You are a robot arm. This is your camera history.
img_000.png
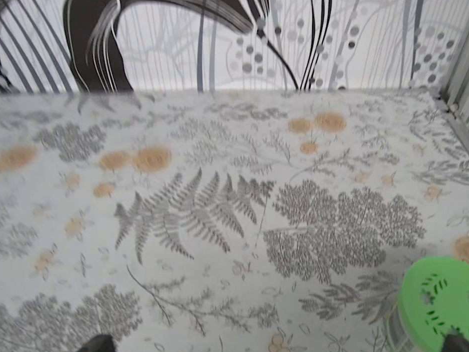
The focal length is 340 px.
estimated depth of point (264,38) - 44.3 cm
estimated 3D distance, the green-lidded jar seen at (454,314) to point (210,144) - 27.9 cm
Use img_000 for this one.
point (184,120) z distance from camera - 42.5 cm
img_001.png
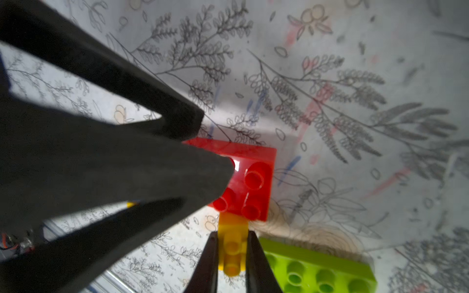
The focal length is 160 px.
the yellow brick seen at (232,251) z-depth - 8.0 cm
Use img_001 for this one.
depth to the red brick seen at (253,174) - 7.7 cm
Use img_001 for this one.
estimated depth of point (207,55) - 8.8 cm
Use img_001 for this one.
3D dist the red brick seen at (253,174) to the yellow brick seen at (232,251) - 3.7 cm
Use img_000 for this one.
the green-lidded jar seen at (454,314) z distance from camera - 19.8 cm
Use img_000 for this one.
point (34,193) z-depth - 36.2 cm
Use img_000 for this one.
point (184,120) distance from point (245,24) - 14.2 cm
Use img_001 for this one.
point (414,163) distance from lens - 7.3 cm
